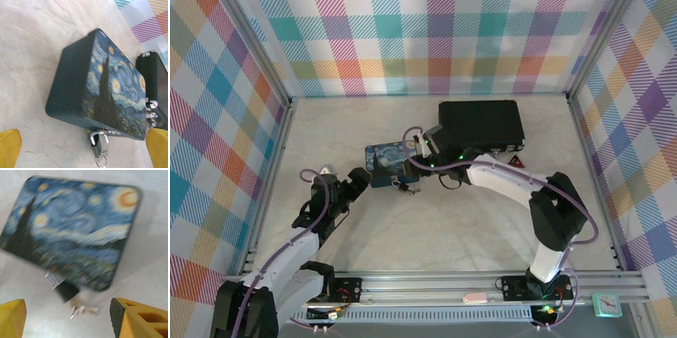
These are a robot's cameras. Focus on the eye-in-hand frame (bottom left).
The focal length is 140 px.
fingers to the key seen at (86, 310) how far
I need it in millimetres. Around 134 millimetres.
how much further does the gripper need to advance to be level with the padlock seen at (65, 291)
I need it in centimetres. Around 10.3 centimetres.
